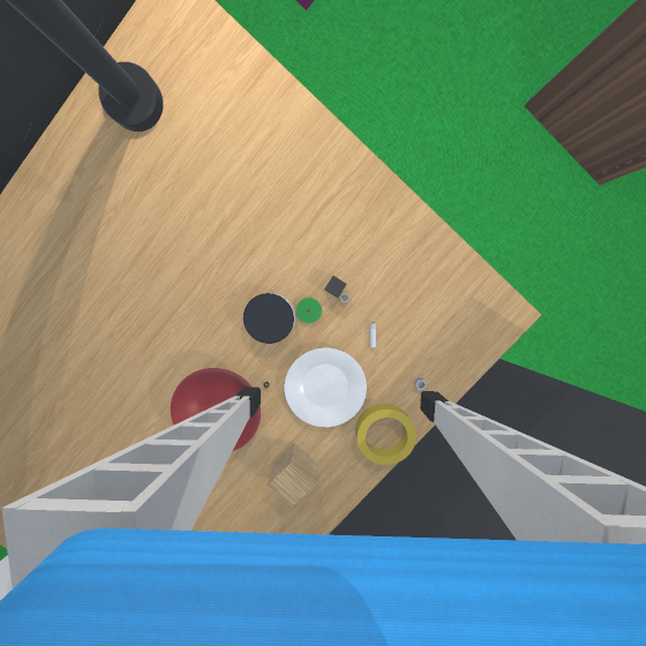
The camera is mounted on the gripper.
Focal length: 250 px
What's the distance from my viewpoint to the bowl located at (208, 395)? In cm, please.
It's roughly 46.2 cm from the lens.
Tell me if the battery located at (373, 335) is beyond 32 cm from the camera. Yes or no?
yes
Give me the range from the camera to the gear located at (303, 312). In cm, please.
That's 44.2 cm.
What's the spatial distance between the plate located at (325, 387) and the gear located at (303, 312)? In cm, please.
About 14.4 cm.
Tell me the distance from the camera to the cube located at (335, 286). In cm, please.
I'd estimate 41.8 cm.
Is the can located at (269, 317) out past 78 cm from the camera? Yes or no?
no
